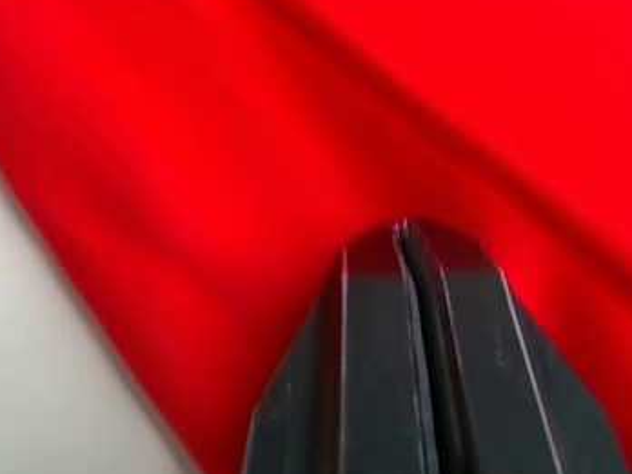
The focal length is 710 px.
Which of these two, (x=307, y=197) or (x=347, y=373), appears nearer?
(x=347, y=373)

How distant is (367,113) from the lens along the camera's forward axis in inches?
4.00

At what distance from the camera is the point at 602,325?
3.44 inches

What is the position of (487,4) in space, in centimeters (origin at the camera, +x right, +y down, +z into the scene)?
(2.8, -3.8, 11.2)

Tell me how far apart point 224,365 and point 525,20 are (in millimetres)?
71

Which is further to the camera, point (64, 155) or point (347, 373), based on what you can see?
point (64, 155)

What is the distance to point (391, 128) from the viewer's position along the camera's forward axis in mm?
100

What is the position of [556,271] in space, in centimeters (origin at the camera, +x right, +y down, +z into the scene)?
(3.1, 0.4, 9.0)

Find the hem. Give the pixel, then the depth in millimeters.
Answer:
(409, 117), 100 millimeters

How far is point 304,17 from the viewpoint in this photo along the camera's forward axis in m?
0.107

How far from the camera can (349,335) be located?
6.8 centimetres

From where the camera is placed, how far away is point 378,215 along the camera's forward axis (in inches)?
3.79

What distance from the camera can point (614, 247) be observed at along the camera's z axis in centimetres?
8.9

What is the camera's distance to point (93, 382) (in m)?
0.095

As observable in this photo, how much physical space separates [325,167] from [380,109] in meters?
0.012

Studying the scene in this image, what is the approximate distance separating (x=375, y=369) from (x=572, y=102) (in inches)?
2.35

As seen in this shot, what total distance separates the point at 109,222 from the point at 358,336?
0.140ft
